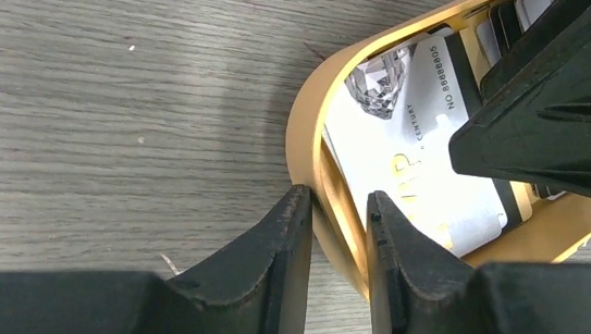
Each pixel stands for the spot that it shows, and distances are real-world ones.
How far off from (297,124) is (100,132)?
6.4cm

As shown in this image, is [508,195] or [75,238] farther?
[508,195]

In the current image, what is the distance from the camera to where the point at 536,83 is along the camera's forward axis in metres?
0.116

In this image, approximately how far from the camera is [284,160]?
0.577 ft

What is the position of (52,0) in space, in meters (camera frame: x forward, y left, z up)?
(0.150, 0.074, 0.051)

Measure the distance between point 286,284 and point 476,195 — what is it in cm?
12.3

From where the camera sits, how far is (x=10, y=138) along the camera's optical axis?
0.498 feet

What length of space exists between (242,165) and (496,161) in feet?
0.286

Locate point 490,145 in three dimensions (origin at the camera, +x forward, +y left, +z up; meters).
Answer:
(0.134, -0.058, 0.006)

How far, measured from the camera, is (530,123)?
124mm

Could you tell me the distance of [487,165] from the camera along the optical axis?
13.9cm

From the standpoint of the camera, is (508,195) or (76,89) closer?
(76,89)

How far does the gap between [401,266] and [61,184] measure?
0.119m

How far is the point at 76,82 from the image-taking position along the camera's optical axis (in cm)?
15.4

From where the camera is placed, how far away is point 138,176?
163 millimetres

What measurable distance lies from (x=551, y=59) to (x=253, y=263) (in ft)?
0.287

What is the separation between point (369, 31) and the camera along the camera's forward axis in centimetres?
17.9

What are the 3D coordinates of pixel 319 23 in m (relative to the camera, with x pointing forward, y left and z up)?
(0.173, -0.009, 0.054)

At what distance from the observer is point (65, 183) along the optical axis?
0.158m

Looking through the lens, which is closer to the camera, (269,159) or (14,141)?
(14,141)

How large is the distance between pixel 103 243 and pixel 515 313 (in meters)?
0.153
